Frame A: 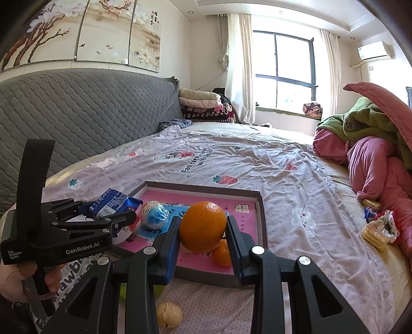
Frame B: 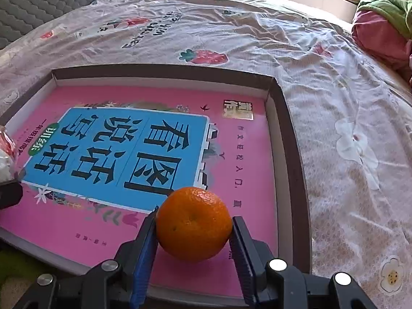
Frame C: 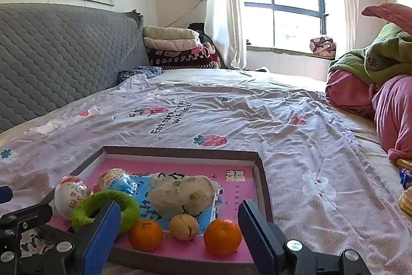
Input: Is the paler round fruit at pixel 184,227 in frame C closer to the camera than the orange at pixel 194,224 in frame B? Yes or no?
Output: no
